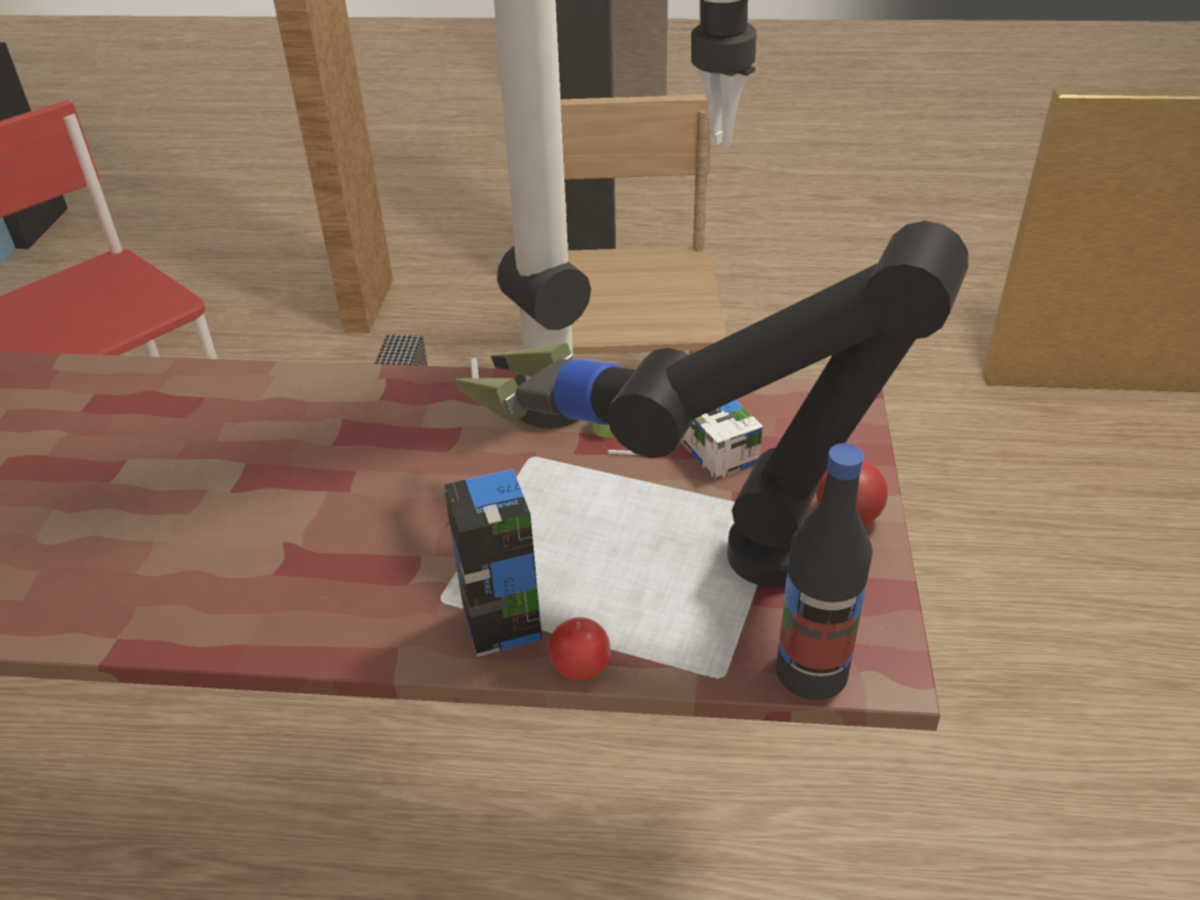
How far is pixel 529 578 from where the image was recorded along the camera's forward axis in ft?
3.693

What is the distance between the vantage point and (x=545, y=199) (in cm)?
127.8

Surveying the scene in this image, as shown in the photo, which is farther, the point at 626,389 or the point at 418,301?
the point at 418,301

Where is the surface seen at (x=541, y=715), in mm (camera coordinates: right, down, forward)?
(-119, 541, 2220)

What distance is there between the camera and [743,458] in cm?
138.5

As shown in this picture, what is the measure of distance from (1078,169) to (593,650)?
2065 millimetres

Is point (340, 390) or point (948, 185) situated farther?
point (948, 185)

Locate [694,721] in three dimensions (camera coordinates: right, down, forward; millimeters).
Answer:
(191, 548, 2200)

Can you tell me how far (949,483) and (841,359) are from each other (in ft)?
5.920

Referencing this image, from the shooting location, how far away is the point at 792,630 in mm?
1079

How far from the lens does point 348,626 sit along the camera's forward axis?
121.5cm

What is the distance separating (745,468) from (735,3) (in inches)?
22.18

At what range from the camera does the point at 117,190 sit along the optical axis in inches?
159.99

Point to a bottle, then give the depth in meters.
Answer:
(825, 585), 1.014 meters

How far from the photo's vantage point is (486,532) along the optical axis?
3.499ft

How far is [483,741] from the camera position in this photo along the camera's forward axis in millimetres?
2176

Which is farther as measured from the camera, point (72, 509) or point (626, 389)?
point (72, 509)

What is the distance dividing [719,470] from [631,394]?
0.374 meters
